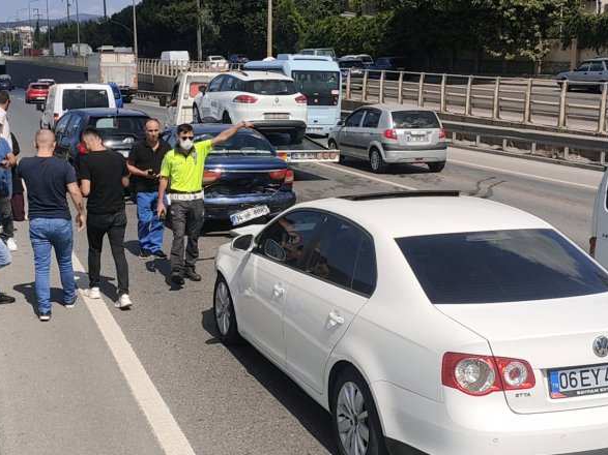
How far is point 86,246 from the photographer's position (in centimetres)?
1144

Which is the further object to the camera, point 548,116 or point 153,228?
point 548,116

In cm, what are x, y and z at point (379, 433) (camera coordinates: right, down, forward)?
(39, 107, 431)

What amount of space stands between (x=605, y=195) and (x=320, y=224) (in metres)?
3.15

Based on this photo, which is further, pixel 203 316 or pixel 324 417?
pixel 203 316

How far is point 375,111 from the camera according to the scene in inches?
791

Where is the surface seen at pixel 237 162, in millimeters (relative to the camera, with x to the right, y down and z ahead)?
(-936, -914, 11733)

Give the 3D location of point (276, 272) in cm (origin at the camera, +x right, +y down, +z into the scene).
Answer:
(-20, 31, 580)

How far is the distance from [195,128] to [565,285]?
9.11 m

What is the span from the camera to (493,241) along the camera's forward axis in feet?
16.0

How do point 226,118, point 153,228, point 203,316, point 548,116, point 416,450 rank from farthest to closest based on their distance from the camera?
point 548,116 > point 226,118 > point 153,228 > point 203,316 > point 416,450

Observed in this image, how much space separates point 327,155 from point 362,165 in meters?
4.41

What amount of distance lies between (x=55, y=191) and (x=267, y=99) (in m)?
12.1

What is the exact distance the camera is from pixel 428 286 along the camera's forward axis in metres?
4.40

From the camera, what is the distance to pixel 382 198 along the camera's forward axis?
578 cm

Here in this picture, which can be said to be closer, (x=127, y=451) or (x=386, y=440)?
(x=386, y=440)

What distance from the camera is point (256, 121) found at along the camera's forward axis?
17693 mm

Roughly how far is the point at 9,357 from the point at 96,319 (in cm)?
122

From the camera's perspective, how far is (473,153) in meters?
25.2

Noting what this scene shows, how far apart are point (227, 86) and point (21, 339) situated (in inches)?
557

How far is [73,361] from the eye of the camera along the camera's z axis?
6.68m

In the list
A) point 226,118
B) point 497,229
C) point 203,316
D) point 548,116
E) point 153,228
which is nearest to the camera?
point 497,229

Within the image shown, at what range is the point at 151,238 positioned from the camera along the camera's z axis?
1050 centimetres
